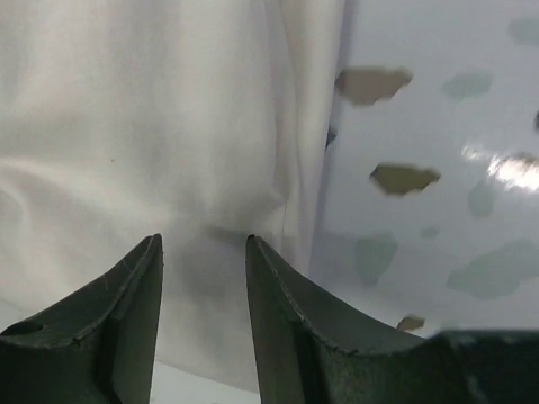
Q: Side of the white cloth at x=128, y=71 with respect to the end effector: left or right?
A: left
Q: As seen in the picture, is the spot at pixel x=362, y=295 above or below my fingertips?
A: below
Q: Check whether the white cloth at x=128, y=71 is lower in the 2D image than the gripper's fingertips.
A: no
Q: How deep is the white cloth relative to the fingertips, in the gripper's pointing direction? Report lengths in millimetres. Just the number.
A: 51
